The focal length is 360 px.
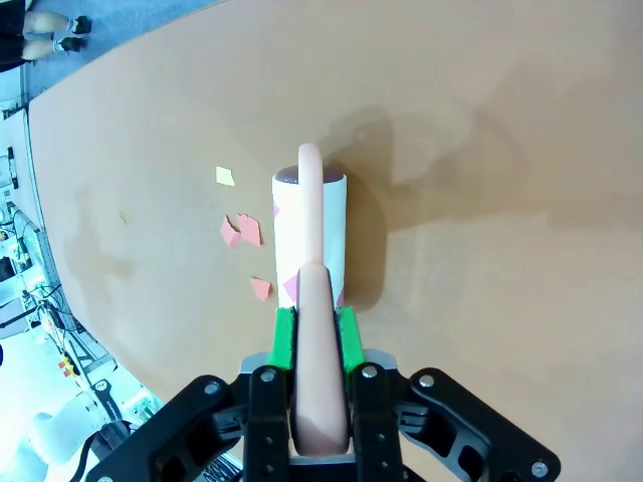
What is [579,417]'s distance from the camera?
172 millimetres

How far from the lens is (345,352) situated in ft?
0.390

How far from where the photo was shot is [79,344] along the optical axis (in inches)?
72.74

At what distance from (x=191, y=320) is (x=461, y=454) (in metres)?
0.378

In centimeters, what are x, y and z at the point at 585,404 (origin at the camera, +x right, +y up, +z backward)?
(16.3, -9.6, -16.8)

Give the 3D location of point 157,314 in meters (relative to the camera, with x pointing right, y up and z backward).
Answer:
(-0.230, -0.092, -0.467)

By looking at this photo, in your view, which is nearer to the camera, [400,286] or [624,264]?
[624,264]

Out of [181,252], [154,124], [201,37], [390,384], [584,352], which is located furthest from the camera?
[181,252]

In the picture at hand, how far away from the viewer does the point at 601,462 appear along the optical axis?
0.166 meters

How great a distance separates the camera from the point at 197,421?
0.297ft

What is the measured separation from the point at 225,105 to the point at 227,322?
213 millimetres

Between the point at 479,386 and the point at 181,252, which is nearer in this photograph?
the point at 479,386

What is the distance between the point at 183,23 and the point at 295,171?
0.210 m

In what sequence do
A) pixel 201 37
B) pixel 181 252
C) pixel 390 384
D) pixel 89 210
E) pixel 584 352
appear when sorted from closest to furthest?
pixel 390 384 < pixel 584 352 < pixel 201 37 < pixel 181 252 < pixel 89 210

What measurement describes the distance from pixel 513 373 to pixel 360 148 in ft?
0.552

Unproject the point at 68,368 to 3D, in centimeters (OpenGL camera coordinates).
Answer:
(-146.7, -69.0, -166.3)

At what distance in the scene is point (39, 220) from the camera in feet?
4.507

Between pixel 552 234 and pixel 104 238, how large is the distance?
22.93 inches

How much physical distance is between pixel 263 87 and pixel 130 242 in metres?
0.325

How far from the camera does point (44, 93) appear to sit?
553 mm

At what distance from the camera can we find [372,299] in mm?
244

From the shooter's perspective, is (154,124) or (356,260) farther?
(154,124)

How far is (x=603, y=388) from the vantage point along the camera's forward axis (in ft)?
0.522
